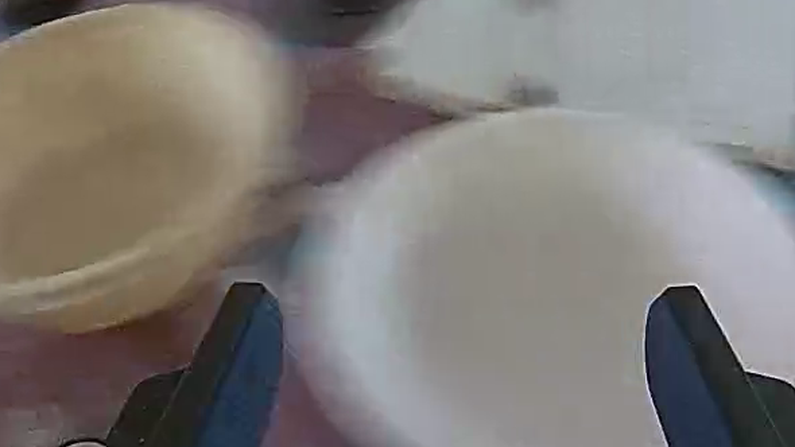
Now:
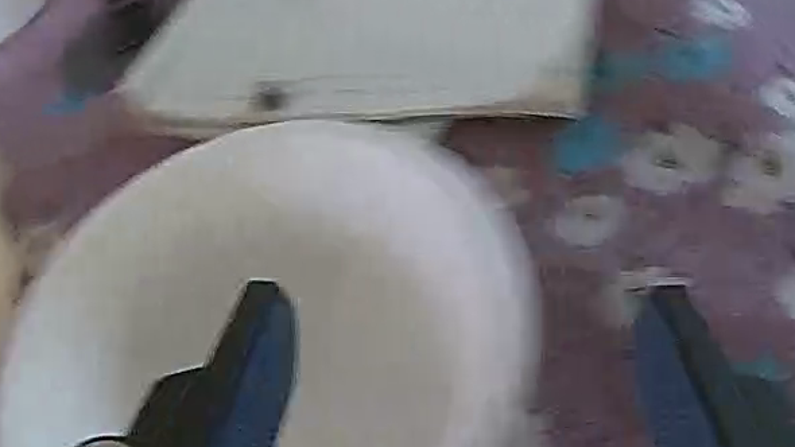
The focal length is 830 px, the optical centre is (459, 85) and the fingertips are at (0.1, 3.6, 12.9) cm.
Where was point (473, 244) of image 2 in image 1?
[780, 252]
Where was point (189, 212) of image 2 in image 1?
[503, 172]
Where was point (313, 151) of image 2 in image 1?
[655, 149]
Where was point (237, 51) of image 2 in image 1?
[475, 47]
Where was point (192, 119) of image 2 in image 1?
[438, 93]
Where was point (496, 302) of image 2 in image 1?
out of view
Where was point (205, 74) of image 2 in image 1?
[445, 58]
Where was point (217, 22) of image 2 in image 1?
[455, 15]
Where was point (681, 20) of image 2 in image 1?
out of view
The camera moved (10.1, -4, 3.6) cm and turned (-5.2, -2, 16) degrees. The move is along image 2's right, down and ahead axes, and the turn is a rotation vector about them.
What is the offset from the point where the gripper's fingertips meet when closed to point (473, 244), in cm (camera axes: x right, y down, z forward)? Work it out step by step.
Match in image 1: (780, 252)
Lens distortion: too large to triangulate
Depth by eye ≈ 17.9 cm
Right of the camera = (x - centre x) × depth / focal length = (473 - 459) × 17.9 / 830 = 0.3 cm
Down from the camera = (y - centre y) × depth / focal length = (244 - 85) × 17.9 / 830 = 3.4 cm
Offset = (right, down, depth) - fingertips = (0.3, 3.4, 17.9) - (0.1, 3.6, 12.9) = (0.2, -0.2, 5.0) cm
Would closing now pinch that exact spot? no
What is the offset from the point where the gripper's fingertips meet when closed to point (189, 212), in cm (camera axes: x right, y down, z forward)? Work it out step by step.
Match in image 1: (503, 172)
Lens distortion: small
Without the rotation = (503, 172) rotated by (5.2, 2, -16) degrees = (543, 78)
Parallax in x = 543 - 189 = 354 px
Pixels from centre = 543 - 459 = 84 px
Depth = (focal length × move right - pixels from centre × move ahead) / parallax = (830 × 10.1 - 84 × 3.6) / 354 = (8383 - 302.4) / 354 = 8080.6 / 354 = 22.8 cm
Right of the camera ≈ -7.8 cm
Down from the camera ≈ 3.7 cm
Offset = (right, down, depth) - fingertips = (-7.8, 3.7, 22.8) - (0.1, 3.6, 12.9) = (-7.9, 0.1, 9.9) cm
Would closing now pinch that exact spot? no
